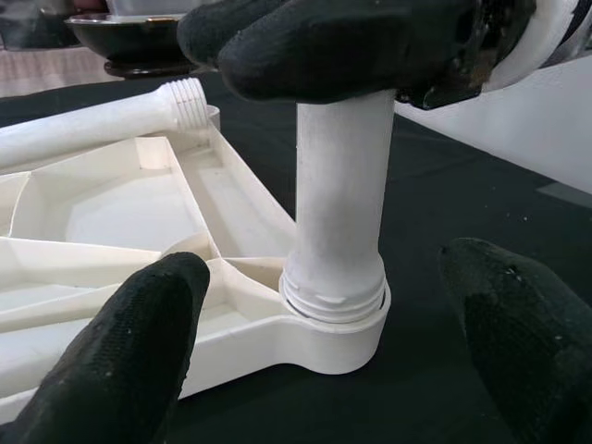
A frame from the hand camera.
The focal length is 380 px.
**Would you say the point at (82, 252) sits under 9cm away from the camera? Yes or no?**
No.

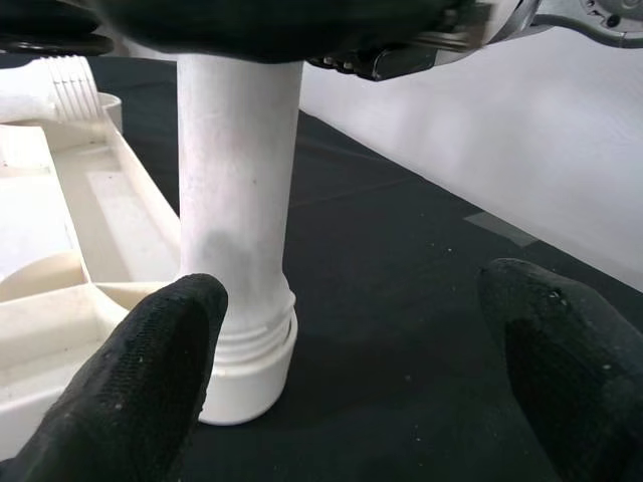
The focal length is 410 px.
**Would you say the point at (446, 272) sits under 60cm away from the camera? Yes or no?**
Yes.

